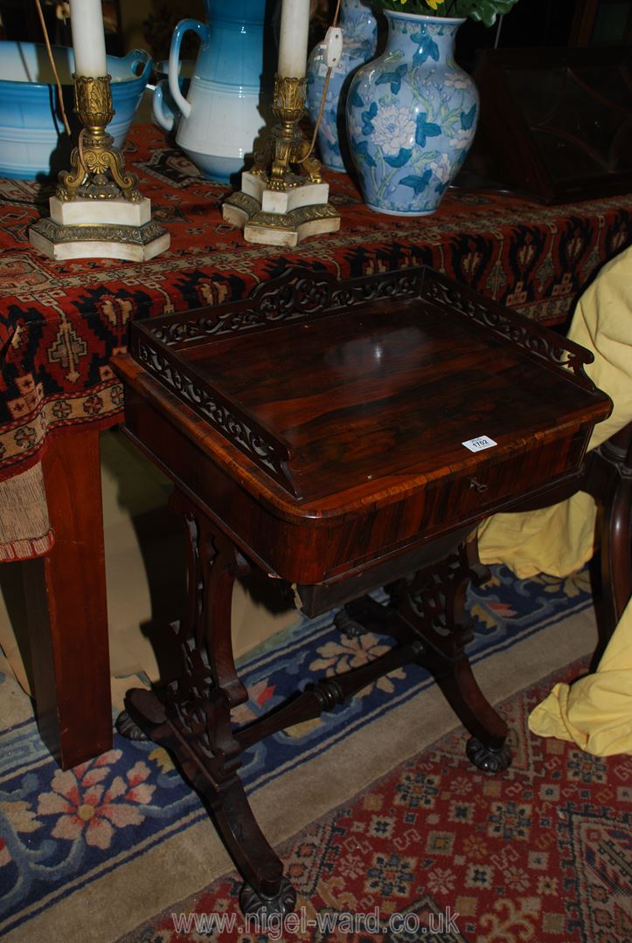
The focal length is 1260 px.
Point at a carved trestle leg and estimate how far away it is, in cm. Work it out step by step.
Pixel: (209, 710)
Endpoints: (178, 495), (246, 910)
Apparent size = √((246 - 178)² + (910 - 495)²) = 421 px
Actual size ≈ 53.5 cm
Distance = focal length · actual size / apparent size = 1260 · 53.5 / 421 = 160.1 cm
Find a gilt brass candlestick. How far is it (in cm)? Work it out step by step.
Pixel: (98, 193)
Endpoints: (89, 77), (102, 258)
Apparent size = √((102 - 89)² + (258 - 77)²) = 181 px
Actual size ≈ 21.1 cm
Distance = focal length · actual size / apparent size = 1260 · 21.1 / 181 = 146.9 cm
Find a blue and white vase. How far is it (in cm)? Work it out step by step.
Pixel: (411, 116)
Endpoints: (398, 214), (424, 16)
Apparent size = √((424 - 398)² + (214 - 16)²) = 200 px
Actual size ≈ 25.8 cm
Distance = focal length · actual size / apparent size = 1260 · 25.8 / 200 = 162.5 cm
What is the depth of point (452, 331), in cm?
157.3
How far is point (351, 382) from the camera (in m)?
1.444
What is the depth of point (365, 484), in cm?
127.9
